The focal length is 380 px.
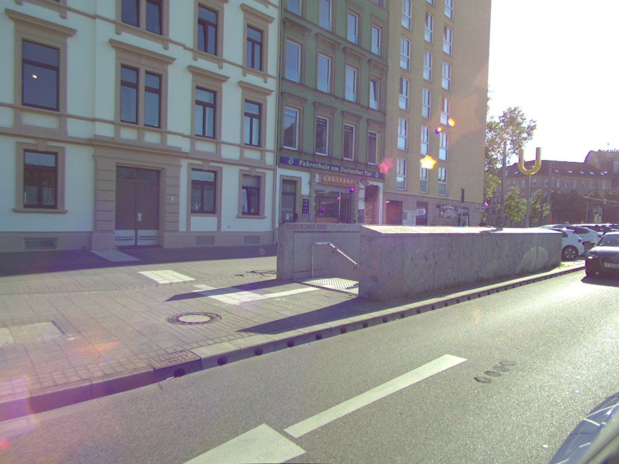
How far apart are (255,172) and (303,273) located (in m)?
10.3

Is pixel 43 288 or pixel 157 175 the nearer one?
pixel 43 288

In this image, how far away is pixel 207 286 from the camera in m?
7.88

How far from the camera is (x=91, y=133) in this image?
13.5 meters

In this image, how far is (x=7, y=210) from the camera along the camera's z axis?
11922 mm

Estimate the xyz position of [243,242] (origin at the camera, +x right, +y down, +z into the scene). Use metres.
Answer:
(-3.14, 0.48, 18.21)

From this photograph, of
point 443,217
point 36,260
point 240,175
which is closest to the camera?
point 36,260

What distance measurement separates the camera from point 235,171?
1785 centimetres

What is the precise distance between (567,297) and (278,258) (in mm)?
6321

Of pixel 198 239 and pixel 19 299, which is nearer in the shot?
pixel 19 299

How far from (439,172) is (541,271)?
19525 mm

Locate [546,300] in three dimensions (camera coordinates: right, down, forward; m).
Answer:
(4.82, 1.34, 8.16)

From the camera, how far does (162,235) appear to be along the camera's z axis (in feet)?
50.6

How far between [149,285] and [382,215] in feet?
64.9

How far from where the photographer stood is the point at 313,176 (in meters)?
21.2

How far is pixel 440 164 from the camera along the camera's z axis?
100 ft

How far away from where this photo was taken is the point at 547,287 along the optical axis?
32.4 feet

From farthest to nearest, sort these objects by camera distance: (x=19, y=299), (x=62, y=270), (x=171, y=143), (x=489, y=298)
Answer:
(x=171, y=143), (x=62, y=270), (x=489, y=298), (x=19, y=299)

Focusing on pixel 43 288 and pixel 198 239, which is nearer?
pixel 43 288

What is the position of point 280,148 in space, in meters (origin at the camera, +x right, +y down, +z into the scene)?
(-1.50, -4.14, 19.63)

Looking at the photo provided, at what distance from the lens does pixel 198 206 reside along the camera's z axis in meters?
16.8

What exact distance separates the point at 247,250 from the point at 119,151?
6.09 m

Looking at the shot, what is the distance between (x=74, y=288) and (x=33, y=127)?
787cm
